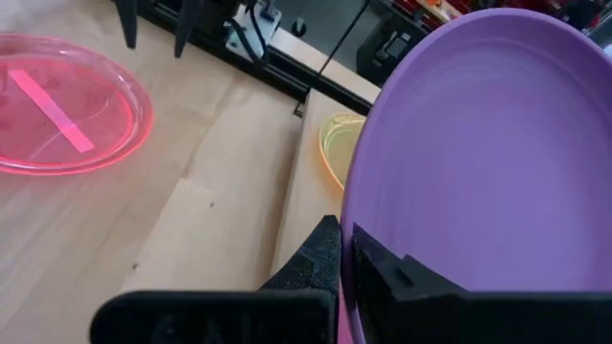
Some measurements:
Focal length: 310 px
Is the red plate at (62,106) nearer to the camera than the orange plate at (339,143), or the other way round?
the red plate
How far from the camera would you say the spot at (54,125) is? (in cm)
25.7 centimetres
Quick check: how far is the spot at (64,306) from the red plate at (62,106)? (in cm)
17.3 centimetres
